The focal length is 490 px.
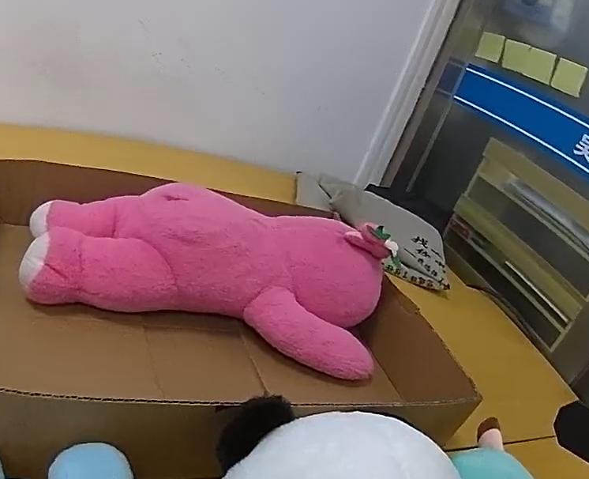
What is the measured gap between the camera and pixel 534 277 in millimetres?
920

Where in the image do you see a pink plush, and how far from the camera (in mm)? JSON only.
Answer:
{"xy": [205, 269], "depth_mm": 411}

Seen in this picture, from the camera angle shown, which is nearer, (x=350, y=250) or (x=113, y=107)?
(x=350, y=250)

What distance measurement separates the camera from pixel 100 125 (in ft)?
3.000

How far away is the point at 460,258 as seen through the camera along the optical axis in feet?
3.580

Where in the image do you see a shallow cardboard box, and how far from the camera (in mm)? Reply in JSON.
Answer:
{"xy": [31, 411], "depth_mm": 205}

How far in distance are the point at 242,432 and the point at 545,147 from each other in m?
0.935

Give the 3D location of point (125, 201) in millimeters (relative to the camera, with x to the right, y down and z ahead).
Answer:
(-163, -41, 457)

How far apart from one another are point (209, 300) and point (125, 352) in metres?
0.088

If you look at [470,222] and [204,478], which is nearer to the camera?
[204,478]

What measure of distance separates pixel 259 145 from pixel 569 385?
0.817 metres

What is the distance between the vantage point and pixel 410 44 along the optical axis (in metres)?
1.108

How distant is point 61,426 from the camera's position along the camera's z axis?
8.57 inches

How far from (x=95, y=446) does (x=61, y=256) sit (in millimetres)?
199

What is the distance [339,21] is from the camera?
1.012 m

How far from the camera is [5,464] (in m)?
0.216

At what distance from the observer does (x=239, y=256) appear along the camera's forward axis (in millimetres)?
431

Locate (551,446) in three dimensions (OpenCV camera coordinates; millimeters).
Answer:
(360, 249, 549)
